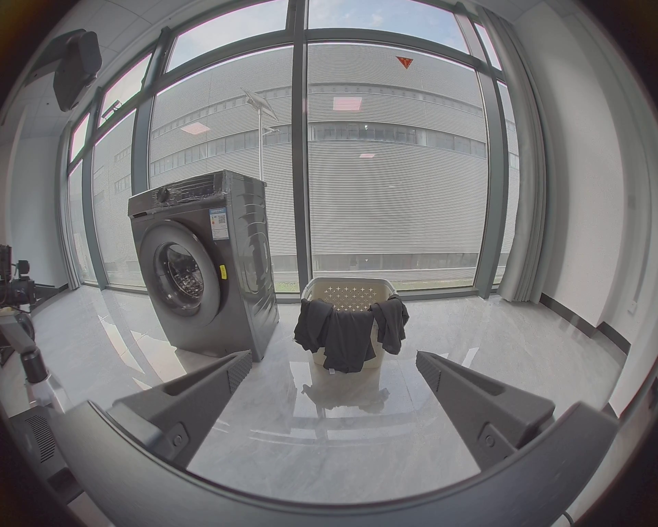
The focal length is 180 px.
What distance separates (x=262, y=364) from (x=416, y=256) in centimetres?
121.6

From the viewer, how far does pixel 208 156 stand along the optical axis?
102.8 centimetres

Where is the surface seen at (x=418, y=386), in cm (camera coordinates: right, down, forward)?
(37.3, 51.0, 60.4)

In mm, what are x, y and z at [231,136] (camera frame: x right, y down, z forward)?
(-683, -889, 989)

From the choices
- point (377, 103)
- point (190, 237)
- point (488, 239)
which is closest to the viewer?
point (190, 237)

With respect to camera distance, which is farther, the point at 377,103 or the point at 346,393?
the point at 377,103

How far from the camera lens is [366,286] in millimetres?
847

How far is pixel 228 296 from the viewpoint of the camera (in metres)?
0.626

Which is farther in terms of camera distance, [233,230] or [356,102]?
[356,102]

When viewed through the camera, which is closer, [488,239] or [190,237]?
[190,237]

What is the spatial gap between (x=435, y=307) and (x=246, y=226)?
1.299 m

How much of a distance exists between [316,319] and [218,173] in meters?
0.601

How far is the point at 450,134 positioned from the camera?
95.2 centimetres

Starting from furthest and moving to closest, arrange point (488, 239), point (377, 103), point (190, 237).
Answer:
point (488, 239)
point (377, 103)
point (190, 237)

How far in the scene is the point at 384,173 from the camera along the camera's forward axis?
3.531ft

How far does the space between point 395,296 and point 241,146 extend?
1321mm

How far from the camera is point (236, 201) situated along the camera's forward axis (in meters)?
0.584

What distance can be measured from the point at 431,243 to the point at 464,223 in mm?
327

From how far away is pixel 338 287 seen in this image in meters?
0.870

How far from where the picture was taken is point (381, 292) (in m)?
0.832

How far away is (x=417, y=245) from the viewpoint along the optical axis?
4.025 ft

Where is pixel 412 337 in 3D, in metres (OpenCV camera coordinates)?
(0.464, 0.413, 0.896)

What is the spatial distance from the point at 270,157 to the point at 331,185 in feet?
1.489
